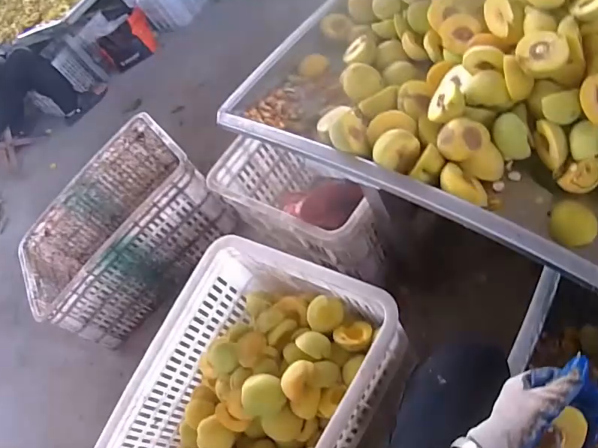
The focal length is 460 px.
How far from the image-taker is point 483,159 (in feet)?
1.743

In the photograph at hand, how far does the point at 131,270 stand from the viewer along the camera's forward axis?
1.075m

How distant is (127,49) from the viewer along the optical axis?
1.910 metres

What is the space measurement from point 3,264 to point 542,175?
2054mm

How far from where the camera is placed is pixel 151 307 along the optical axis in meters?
1.189

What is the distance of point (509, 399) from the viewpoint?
0.362m

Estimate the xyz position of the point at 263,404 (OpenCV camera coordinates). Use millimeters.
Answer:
(-55, 279, 681)

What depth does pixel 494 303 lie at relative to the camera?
92.6 cm

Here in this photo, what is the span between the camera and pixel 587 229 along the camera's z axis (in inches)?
18.14

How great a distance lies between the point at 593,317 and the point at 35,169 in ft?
7.216

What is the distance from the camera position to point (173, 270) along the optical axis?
3.834ft

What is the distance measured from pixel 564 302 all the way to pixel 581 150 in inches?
19.14

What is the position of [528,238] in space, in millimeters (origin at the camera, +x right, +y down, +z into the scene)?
(236, 8, 436)

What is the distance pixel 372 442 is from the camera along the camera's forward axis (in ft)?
2.408

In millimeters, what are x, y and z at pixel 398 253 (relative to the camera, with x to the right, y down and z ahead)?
(196, 56, 898)
